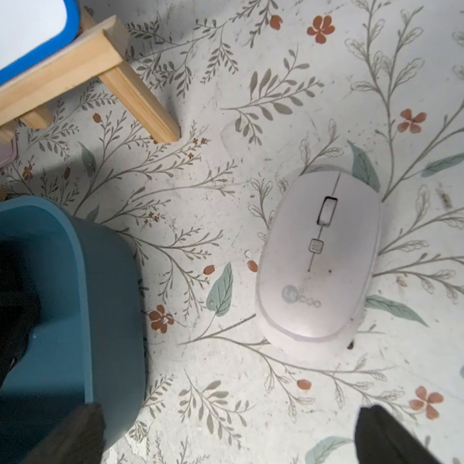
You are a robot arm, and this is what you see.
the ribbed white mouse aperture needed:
5.8 cm
